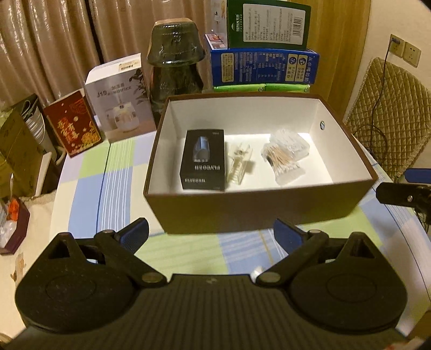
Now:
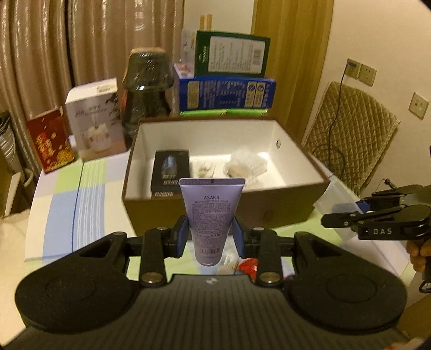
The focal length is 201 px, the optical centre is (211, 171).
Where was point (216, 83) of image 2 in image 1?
[253, 55]
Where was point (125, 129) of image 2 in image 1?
[154, 106]
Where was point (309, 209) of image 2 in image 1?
[353, 204]
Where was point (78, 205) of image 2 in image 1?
[103, 191]
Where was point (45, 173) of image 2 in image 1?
[70, 156]
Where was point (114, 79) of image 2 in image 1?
[139, 55]
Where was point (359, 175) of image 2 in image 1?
[401, 162]
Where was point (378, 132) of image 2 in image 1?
[422, 119]
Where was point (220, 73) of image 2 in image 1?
[257, 44]
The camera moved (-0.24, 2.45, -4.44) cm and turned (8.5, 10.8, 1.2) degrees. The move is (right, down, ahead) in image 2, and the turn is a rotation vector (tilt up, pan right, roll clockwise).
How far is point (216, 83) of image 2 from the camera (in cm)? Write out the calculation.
In image 1: (253, 55)
Lens distortion: too large to triangulate
Estimated depth ≈ 49.0 cm
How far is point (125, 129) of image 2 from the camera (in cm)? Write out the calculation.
In image 1: (154, 106)
Lens distortion: too large to triangulate
Estimated depth ≈ 47.9 cm
